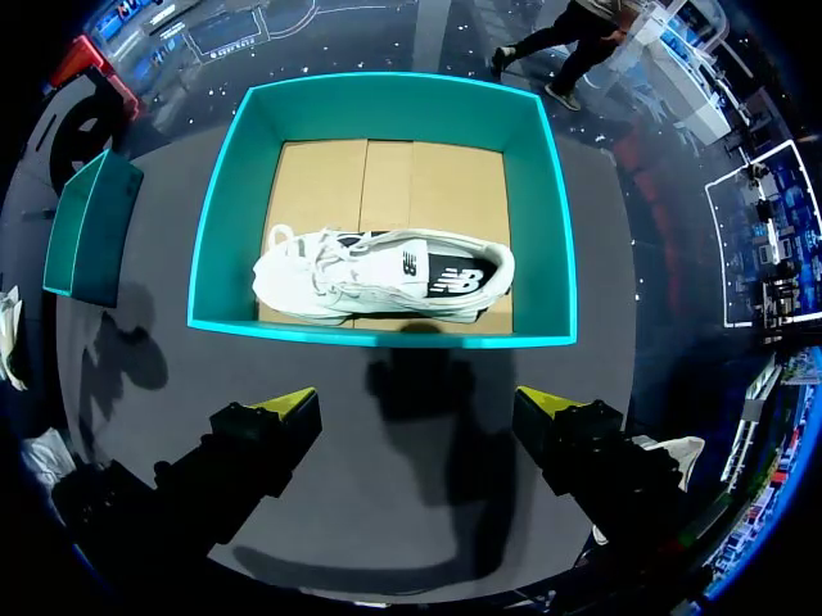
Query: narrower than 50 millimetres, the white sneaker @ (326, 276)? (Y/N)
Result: N.
